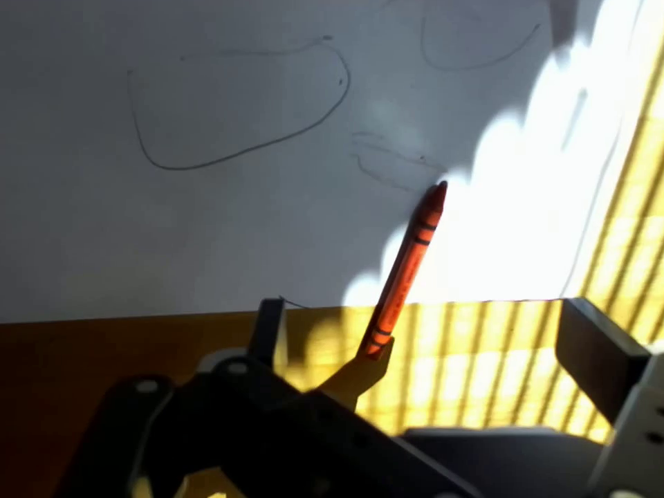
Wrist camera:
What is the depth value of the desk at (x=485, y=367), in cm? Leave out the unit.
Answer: 24.3
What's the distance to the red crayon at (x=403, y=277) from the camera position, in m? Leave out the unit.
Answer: 0.202
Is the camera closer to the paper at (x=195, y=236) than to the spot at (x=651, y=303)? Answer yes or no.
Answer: Yes
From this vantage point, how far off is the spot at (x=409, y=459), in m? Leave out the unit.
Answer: 0.077
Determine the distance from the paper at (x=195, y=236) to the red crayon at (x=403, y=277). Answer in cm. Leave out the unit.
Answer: 8.2
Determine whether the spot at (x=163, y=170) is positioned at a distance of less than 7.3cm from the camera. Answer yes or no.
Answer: No
